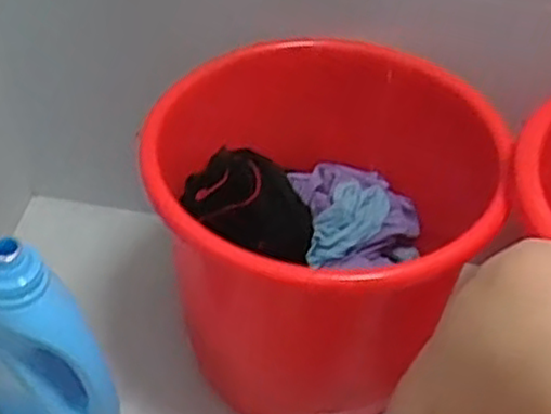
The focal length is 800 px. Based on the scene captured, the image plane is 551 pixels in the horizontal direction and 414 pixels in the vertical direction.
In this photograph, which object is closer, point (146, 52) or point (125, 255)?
point (146, 52)

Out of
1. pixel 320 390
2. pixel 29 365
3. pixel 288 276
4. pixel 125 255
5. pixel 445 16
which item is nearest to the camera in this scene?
pixel 288 276

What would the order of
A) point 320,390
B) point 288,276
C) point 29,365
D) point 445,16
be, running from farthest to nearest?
point 445,16, point 320,390, point 29,365, point 288,276

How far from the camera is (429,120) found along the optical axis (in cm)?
94.2

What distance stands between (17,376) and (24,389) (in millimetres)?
20

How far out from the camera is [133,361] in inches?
50.29

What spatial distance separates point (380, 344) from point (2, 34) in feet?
1.888

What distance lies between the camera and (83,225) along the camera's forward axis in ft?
3.828

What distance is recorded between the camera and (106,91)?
1.005m

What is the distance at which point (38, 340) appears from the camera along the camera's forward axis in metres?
0.708

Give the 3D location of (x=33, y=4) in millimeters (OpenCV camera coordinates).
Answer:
(-283, -234, 914)

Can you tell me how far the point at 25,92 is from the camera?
1.016m

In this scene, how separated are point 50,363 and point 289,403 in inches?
10.09

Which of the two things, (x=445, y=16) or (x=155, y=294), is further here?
(x=155, y=294)

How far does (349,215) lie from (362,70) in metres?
0.156

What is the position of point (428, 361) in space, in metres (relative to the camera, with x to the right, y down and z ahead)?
(0.094, 0.097, 0.511)

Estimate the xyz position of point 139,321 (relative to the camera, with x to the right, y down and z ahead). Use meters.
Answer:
(-0.219, 0.182, 1.257)

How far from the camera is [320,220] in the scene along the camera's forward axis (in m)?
0.890

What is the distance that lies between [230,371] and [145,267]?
0.406 meters

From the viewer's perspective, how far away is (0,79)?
1.000 metres

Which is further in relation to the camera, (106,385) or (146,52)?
(146,52)

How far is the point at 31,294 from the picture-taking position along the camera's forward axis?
2.300ft

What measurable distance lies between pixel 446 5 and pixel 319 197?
9.70 inches
